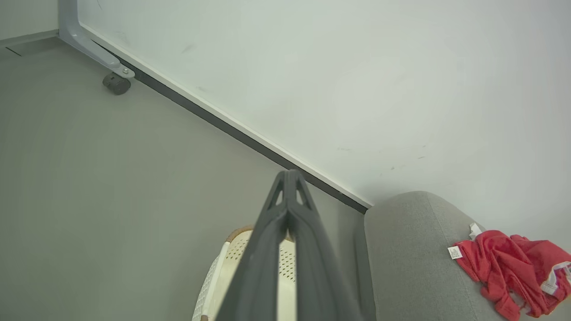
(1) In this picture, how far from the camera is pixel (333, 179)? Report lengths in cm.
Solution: About 83.2cm.
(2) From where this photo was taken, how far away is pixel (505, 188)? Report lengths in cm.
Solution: About 75.9cm.
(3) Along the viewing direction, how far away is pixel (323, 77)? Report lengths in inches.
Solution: About 23.4in.
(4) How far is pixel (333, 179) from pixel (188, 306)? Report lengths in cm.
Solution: About 60.5cm.
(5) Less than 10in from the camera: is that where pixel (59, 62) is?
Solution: No.
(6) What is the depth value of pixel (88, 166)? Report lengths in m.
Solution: About 0.456m.
